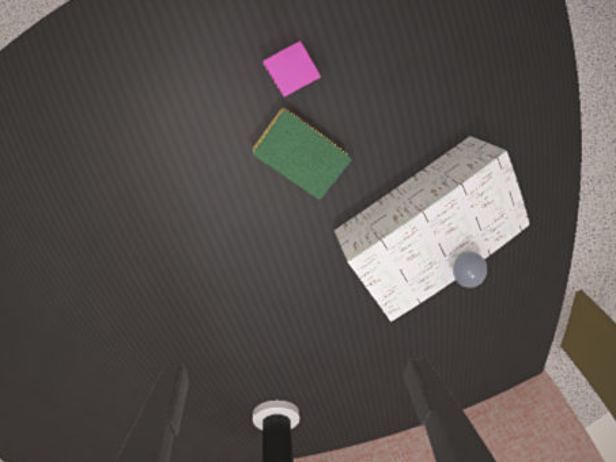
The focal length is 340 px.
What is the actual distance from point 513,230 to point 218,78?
1.311 ft

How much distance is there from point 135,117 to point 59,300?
1.088ft

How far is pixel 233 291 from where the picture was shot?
0.472 meters

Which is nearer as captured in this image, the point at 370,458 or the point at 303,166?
the point at 303,166

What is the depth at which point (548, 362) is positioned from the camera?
6.652ft

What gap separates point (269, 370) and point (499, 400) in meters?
0.581

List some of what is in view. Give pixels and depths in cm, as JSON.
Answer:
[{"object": "cube", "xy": [291, 68], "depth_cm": 31.9}, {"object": "sponge", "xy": [301, 154], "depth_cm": 36.7}, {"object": "box", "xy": [434, 224], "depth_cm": 37.0}, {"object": "ball", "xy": [469, 269], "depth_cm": 35.8}]

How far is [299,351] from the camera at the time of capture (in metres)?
0.537

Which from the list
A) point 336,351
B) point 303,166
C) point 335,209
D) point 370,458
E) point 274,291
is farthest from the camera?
point 370,458

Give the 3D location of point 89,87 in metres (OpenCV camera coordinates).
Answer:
(-0.255, -0.176, 0.327)

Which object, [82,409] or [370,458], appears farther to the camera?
[370,458]

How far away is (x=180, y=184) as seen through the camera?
397 millimetres

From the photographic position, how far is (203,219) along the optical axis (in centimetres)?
42.1

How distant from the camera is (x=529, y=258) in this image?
0.520 metres

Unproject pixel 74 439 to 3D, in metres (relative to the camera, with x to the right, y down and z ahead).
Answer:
(-0.589, 0.544, 0.625)

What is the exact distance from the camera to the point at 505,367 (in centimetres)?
64.9

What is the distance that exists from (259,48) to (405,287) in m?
0.324

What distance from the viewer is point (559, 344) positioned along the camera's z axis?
6.413 feet
